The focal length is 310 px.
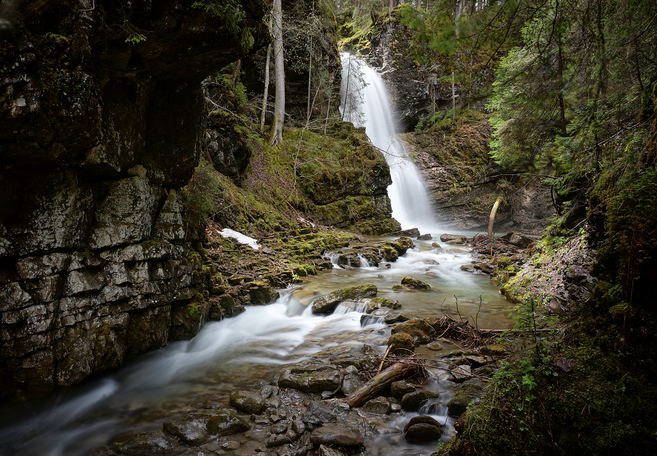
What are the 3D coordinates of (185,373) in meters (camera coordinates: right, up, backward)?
(-2.34, -2.37, -5.07)

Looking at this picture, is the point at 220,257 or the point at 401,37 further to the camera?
the point at 401,37

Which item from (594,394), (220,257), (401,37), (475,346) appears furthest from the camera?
(401,37)

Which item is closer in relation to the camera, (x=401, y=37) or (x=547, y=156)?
(x=547, y=156)

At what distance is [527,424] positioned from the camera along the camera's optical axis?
7.58 ft

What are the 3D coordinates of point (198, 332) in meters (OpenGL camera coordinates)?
(-2.43, -1.95, -5.82)

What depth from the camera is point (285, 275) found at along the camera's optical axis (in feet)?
28.8

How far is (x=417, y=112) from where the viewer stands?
26672 mm

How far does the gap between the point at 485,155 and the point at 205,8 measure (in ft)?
77.6

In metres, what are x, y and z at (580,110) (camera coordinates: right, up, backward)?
(4.94, 2.30, -6.07)

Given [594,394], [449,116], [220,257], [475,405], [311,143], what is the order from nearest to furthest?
[594,394] < [475,405] < [449,116] < [220,257] < [311,143]

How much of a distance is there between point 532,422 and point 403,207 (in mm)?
20906

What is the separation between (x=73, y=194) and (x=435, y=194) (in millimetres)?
22342

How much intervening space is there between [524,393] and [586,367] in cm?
53

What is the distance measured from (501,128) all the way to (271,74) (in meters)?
12.5

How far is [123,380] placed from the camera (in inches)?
185

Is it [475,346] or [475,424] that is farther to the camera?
[475,346]

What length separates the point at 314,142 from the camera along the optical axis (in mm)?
18312

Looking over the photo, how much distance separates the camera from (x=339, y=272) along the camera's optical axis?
10586 millimetres

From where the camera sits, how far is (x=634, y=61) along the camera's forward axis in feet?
14.6

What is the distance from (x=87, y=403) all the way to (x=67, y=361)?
861 millimetres

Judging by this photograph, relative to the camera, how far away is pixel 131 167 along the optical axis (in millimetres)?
4637

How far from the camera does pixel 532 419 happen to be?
2.32 m
